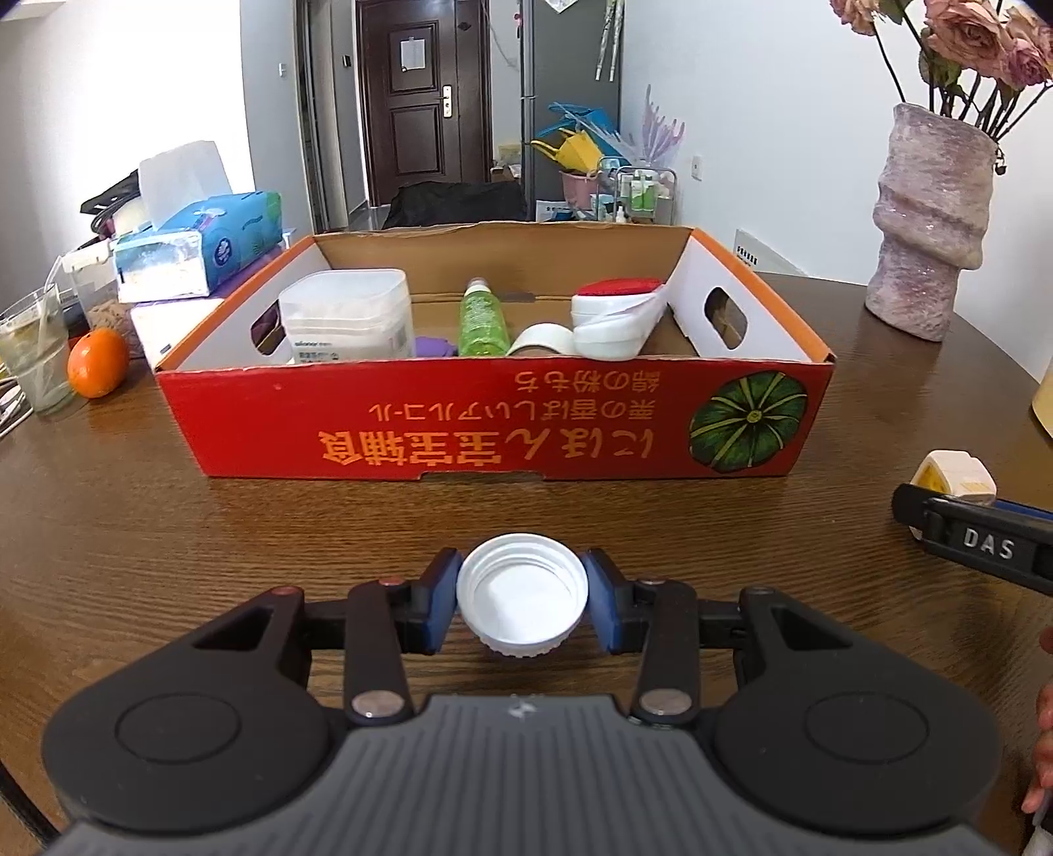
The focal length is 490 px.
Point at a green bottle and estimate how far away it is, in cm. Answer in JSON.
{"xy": [482, 317], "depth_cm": 30.4}
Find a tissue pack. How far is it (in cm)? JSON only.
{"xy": [205, 241], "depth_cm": 27.2}
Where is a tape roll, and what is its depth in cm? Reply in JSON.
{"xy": [543, 340], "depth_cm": 25.3}
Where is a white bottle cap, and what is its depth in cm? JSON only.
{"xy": [522, 596], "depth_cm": 13.7}
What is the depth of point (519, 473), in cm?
24.0
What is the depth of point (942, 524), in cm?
14.8
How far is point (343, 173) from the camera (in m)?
3.251
